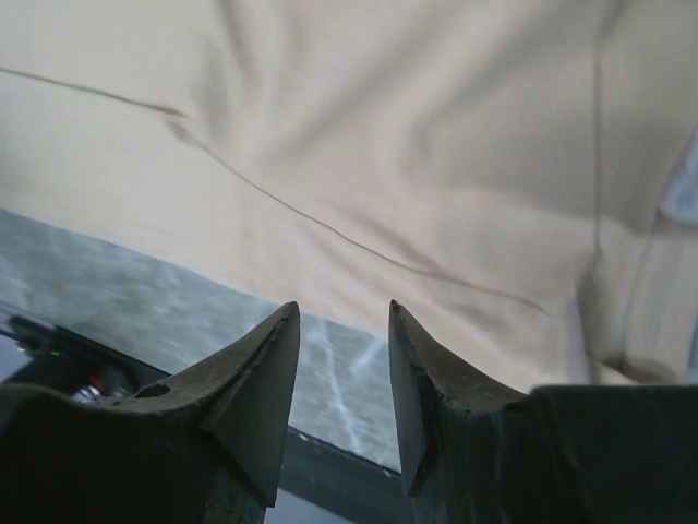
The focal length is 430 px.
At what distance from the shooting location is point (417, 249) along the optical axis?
218mm

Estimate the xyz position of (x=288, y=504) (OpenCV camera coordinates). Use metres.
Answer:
(-0.078, 0.274, 0.477)

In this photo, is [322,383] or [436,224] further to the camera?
[322,383]

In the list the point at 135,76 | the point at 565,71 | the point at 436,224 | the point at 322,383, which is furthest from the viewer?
the point at 322,383

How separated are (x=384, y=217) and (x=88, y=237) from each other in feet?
0.88

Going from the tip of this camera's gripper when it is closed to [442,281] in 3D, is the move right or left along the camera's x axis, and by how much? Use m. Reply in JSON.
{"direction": "right", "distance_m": 0.049}

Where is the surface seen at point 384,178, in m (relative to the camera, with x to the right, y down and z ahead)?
(0.013, -0.038, 0.203)

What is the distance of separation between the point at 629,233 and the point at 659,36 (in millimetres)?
70

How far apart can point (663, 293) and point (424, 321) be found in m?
0.11

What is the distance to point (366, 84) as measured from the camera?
0.18m

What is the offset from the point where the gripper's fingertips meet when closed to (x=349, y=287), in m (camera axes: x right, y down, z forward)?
(0.001, -0.002, 0.103)

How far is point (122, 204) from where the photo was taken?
30.1 cm

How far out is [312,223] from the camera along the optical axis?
0.24 metres

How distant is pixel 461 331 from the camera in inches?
9.24

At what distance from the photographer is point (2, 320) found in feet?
1.76

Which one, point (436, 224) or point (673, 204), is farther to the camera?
point (436, 224)

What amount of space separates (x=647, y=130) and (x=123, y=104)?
259 mm

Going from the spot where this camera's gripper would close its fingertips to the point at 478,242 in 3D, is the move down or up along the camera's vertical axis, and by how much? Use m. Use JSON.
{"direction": "up", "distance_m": 0.026}

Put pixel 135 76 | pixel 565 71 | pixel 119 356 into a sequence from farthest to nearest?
1. pixel 119 356
2. pixel 135 76
3. pixel 565 71

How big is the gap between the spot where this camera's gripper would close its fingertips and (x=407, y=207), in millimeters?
77

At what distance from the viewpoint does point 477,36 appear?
0.15 metres

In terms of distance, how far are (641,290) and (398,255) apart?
11.0 centimetres

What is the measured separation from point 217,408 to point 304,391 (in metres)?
0.28

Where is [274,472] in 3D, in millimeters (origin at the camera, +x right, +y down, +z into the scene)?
(-21, 54, 108)

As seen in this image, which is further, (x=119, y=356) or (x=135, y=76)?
(x=119, y=356)

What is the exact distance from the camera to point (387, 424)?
0.31 meters

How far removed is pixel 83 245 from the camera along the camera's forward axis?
14.08 inches
